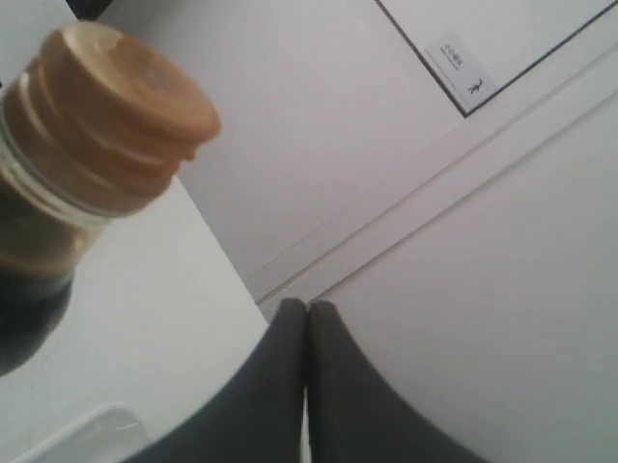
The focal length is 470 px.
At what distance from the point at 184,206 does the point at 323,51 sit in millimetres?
609

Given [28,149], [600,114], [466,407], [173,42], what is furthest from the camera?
[173,42]

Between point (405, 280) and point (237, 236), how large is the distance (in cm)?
40.8

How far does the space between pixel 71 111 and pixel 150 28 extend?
1.254 meters

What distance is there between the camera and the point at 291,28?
43.09 inches

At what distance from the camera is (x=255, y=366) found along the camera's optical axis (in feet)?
0.277

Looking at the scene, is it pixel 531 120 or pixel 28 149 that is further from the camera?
pixel 531 120

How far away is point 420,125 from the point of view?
1001 mm

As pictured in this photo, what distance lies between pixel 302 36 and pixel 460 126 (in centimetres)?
40.9

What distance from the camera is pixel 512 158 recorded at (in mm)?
941

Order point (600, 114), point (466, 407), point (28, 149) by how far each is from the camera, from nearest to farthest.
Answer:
point (28, 149)
point (600, 114)
point (466, 407)

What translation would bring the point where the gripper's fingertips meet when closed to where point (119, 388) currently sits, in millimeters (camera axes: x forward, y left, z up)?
(239, 141, -101)

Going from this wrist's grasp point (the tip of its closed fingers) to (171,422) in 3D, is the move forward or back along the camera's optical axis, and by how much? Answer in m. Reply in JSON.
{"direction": "forward", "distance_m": 0.261}

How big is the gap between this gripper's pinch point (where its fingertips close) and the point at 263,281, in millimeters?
1017

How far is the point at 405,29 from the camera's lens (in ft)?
3.307

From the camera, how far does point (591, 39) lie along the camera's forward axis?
35.21 inches

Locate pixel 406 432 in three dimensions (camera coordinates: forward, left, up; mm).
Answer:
(66, -14, -31)

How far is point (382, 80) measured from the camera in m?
1.027

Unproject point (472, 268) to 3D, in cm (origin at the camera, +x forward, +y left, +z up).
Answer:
(96.4, -33.3, -11.7)

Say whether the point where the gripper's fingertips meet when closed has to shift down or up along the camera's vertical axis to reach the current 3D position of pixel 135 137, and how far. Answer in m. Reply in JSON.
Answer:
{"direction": "up", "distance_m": 0.048}

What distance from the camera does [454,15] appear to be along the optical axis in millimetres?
975

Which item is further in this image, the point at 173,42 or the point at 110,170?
the point at 173,42

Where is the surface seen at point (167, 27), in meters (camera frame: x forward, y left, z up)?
(1.203, 0.352, 0.461)

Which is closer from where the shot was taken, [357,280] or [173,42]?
[357,280]

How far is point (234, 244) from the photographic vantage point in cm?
114.6

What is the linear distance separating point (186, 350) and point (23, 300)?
13.51 inches

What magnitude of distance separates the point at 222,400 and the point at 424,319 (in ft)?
3.197
